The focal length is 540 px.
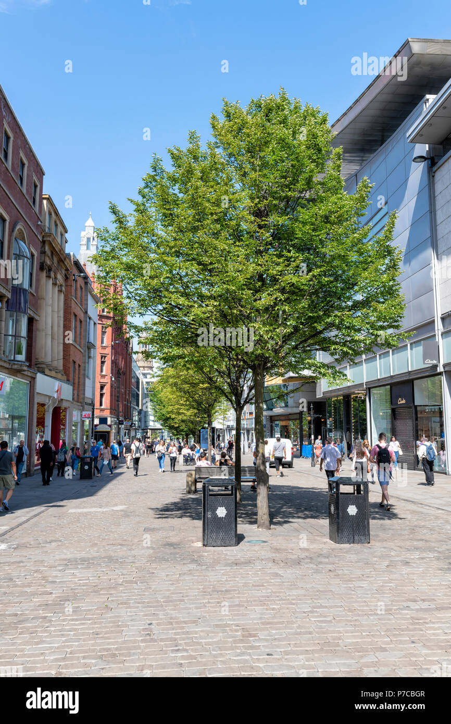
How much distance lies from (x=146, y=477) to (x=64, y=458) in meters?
4.80

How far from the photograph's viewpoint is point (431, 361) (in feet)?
81.3

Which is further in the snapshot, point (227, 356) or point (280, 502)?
point (280, 502)

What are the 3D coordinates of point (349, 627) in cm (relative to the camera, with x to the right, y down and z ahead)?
(121, 261, 534)

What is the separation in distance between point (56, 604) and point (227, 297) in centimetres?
630

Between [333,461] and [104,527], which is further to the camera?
[333,461]

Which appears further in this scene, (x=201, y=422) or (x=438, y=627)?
(x=201, y=422)

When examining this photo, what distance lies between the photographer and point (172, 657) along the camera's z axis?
15.0ft

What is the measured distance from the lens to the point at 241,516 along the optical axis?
13203 mm

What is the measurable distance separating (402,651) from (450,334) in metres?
20.9

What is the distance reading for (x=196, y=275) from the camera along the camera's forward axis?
1135cm

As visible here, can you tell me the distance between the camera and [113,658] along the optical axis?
4.56 metres

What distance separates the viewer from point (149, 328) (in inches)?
502

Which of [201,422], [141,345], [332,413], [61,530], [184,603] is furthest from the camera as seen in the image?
[201,422]

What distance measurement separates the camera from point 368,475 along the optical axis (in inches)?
951

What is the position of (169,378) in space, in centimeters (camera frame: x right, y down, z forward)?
(-444, 134, 4316)

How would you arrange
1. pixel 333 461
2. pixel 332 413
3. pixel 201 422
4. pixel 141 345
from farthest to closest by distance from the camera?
pixel 201 422
pixel 332 413
pixel 333 461
pixel 141 345

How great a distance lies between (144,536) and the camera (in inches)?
413

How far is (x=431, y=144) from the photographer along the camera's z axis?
82.7 ft

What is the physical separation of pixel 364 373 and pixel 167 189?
80.7 feet

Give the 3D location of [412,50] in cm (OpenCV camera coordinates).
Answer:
(853, -1420, 2480)

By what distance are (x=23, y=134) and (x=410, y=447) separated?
24.7 metres

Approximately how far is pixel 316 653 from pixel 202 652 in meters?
0.97
